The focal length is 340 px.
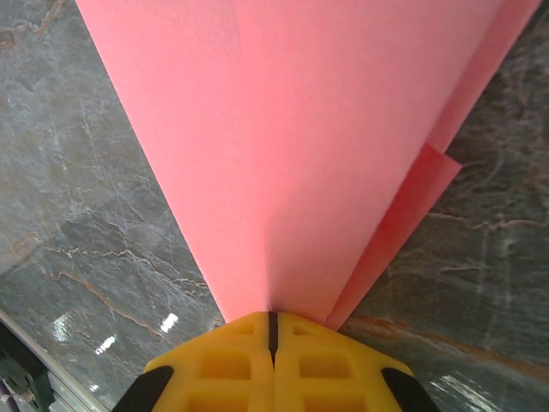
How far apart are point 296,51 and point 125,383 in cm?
18.8

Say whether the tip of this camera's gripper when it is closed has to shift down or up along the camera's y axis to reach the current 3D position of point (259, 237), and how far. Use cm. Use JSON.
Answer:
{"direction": "up", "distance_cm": 2.7}

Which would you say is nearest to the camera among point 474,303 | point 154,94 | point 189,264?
point 474,303

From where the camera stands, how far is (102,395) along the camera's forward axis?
0.672 ft

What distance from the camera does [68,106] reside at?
4.18 inches

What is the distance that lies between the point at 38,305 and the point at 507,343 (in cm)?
23.8

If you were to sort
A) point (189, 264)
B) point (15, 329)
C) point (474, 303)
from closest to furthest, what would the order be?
point (474, 303) < point (189, 264) < point (15, 329)

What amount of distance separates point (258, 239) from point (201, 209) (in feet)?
0.063

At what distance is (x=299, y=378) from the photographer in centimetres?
6.0

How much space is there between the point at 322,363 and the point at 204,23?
75 mm

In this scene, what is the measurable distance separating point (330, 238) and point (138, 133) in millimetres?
61

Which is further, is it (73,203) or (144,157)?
(73,203)

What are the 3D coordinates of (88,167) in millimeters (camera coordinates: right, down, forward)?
(-65, -12, 114)

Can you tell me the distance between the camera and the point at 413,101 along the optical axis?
0.175 ft

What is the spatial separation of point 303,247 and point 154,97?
0.052 metres

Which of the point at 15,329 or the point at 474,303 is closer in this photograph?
the point at 474,303

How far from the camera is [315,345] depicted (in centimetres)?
7.2

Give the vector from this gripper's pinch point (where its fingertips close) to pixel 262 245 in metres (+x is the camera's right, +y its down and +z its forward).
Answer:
(-0.004, -0.025, -0.012)

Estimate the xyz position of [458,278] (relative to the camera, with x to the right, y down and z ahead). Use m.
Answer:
(0.034, 0.014, 0.062)

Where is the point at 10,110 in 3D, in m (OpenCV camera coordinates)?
(-0.102, -0.035, 0.127)

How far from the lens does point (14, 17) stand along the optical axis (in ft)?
0.337

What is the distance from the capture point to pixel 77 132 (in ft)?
0.357

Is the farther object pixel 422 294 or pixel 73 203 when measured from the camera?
pixel 73 203

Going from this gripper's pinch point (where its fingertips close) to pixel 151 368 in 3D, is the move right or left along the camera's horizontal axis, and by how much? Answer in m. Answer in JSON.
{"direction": "left", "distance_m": 0.024}

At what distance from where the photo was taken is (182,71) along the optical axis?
0.075 m

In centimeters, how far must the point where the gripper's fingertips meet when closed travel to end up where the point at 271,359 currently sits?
2.7

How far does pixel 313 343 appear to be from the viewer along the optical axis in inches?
2.86
